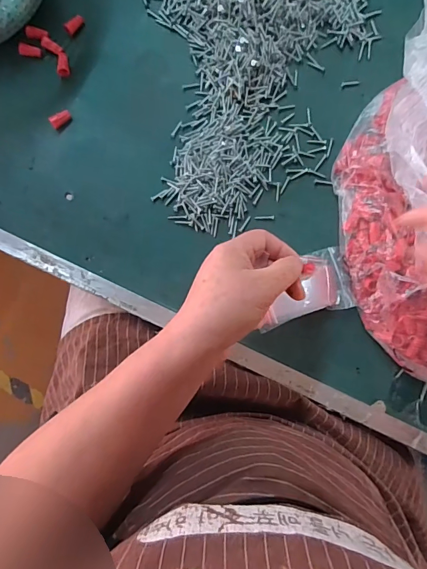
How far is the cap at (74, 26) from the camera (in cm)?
43.0
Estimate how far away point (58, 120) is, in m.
0.423
